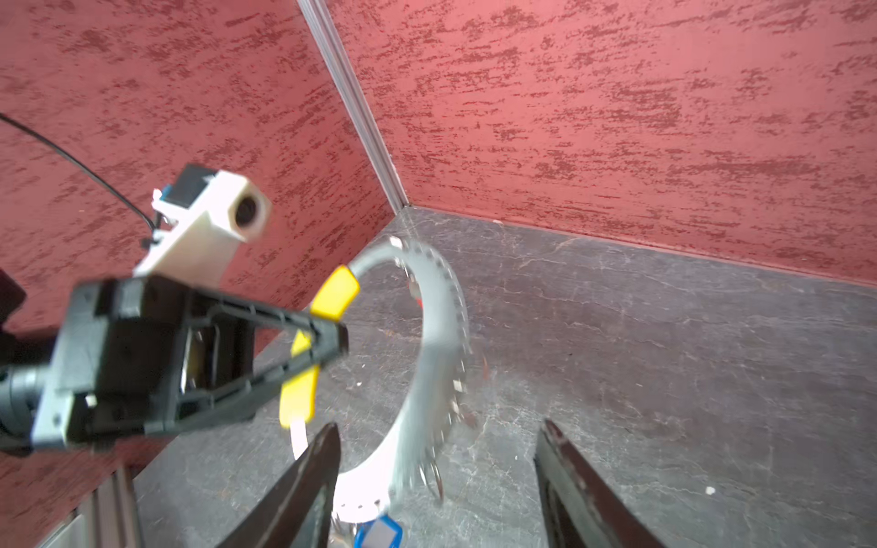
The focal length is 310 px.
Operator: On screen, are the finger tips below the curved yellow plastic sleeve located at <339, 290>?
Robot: Yes.
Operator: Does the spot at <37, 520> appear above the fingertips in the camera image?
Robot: No.
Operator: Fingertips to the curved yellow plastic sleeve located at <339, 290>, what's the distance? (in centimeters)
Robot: Approx. 10.4 cm.
